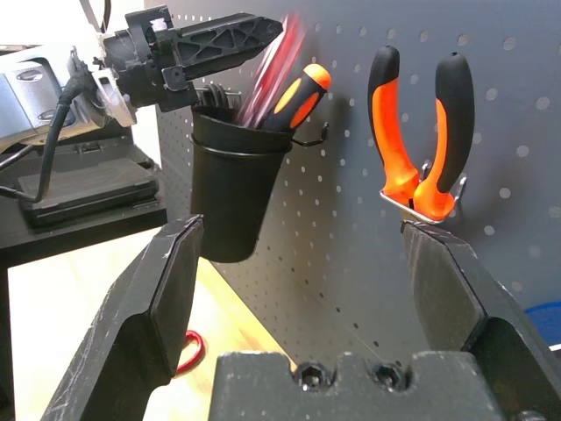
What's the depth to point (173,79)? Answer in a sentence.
That's 240 millimeters.
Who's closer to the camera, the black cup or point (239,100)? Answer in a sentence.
I'd say the black cup.
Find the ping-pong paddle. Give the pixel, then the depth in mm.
No ping-pong paddle in view, so I can't say.
